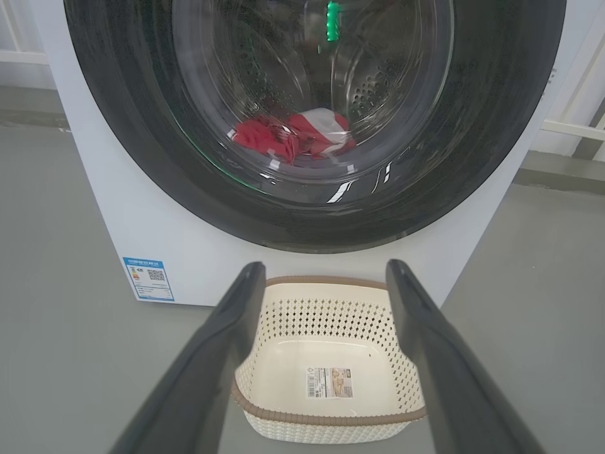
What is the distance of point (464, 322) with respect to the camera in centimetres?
65.1

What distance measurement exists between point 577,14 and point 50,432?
85.4 centimetres

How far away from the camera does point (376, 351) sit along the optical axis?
57.7cm

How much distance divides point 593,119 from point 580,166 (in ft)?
0.70

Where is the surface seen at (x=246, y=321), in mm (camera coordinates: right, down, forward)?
(-15, 26, 84)

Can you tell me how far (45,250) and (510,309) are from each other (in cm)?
110.8

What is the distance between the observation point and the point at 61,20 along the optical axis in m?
0.34

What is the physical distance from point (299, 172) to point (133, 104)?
0.695ft

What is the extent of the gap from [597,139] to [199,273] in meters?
1.74

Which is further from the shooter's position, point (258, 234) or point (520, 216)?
point (520, 216)

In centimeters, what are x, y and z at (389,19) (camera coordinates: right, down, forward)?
(10.5, -25.3, 37.5)

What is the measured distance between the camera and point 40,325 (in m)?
0.58

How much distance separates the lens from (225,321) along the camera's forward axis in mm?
80

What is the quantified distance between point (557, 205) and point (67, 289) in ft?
5.26

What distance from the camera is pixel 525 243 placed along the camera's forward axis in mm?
916

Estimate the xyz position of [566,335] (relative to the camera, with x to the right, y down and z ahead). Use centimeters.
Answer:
(60.7, 24.9, 64.0)

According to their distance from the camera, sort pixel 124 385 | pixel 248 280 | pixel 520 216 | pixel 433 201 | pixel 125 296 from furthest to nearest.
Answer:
pixel 520 216, pixel 125 296, pixel 124 385, pixel 433 201, pixel 248 280

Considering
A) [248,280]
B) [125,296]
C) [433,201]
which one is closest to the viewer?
[248,280]

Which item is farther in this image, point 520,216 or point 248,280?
point 520,216

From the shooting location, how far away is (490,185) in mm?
426

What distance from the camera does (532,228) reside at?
3.264 ft

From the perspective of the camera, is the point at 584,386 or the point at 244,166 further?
the point at 584,386

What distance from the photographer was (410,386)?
0.46 metres
